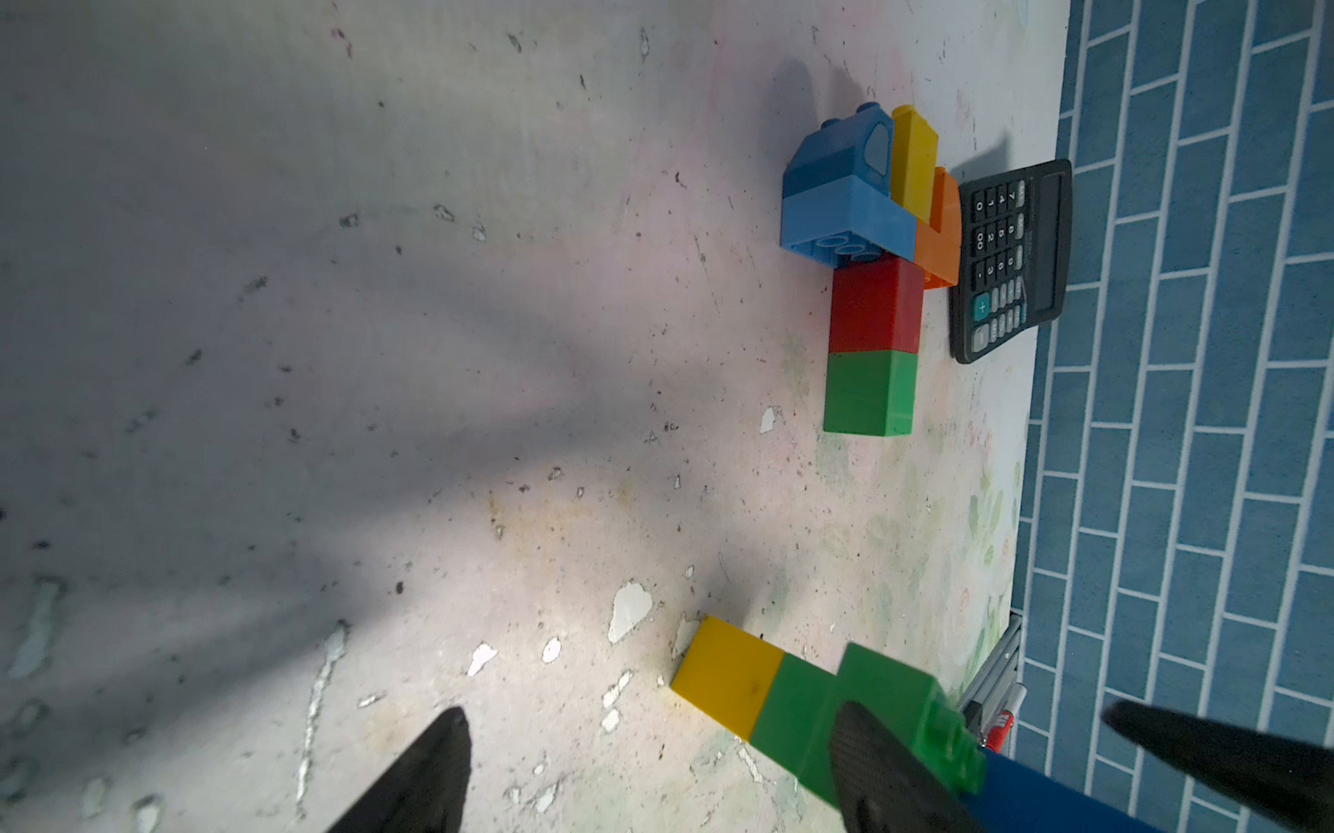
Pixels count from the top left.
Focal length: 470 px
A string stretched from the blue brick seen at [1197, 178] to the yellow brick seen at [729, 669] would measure 28 inches.
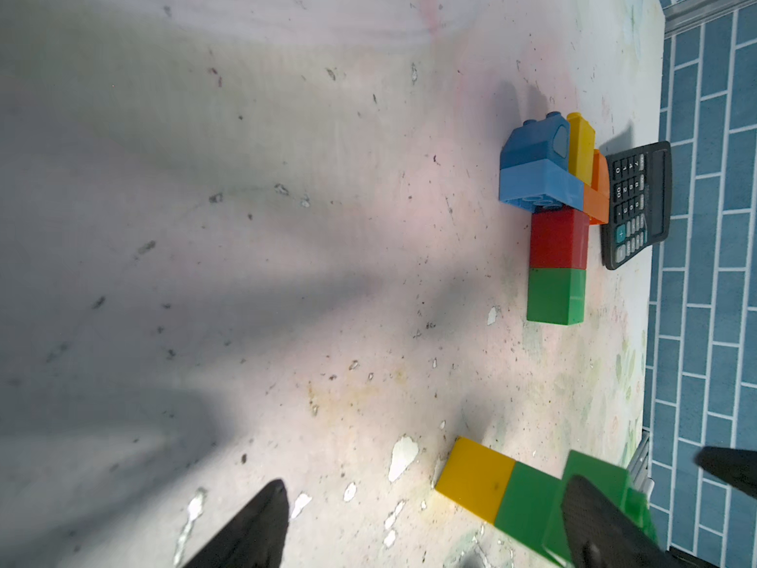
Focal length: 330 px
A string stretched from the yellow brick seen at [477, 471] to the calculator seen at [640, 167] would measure 15 inches.
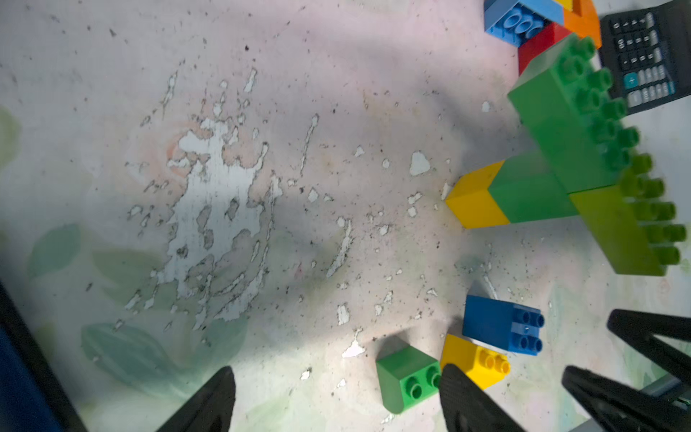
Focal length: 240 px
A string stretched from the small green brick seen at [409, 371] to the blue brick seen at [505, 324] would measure 3 inches.
